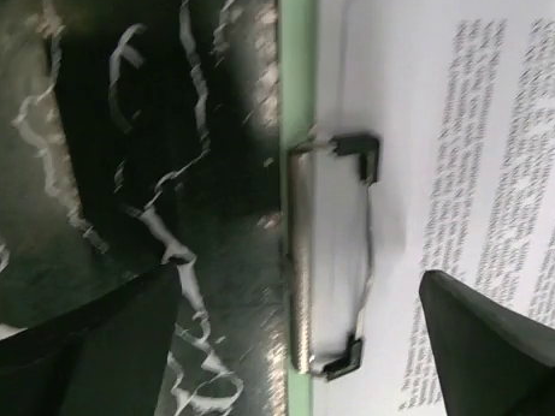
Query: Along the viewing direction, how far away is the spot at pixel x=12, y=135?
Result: Around 12.8 cm.
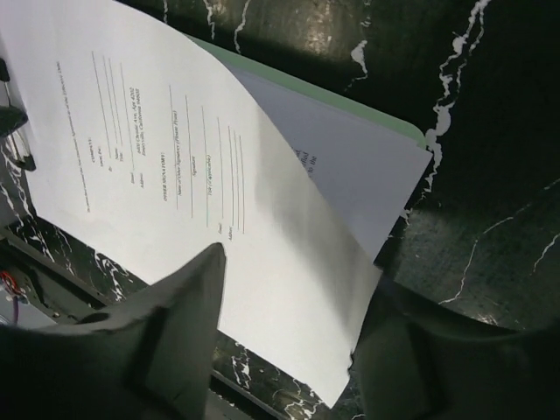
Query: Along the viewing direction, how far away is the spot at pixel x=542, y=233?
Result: Around 13.3 cm.
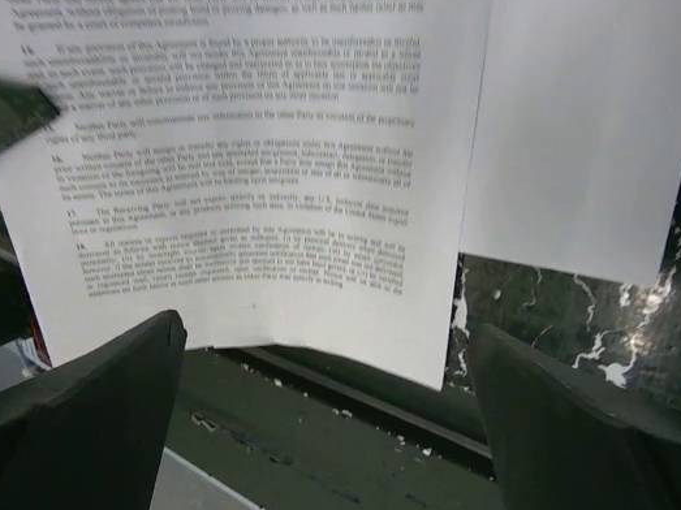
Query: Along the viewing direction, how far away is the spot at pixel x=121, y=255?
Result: Around 25.3 cm.
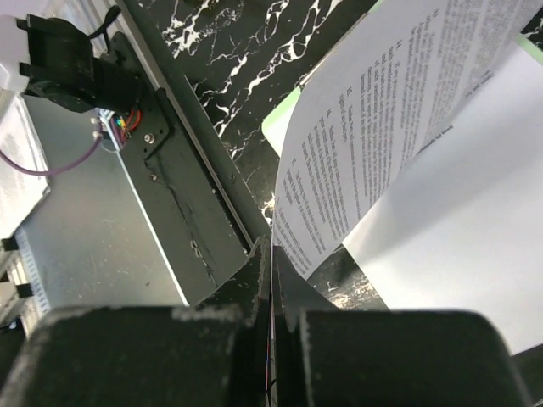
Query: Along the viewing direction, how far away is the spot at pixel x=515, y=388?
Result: Around 3.0 cm.
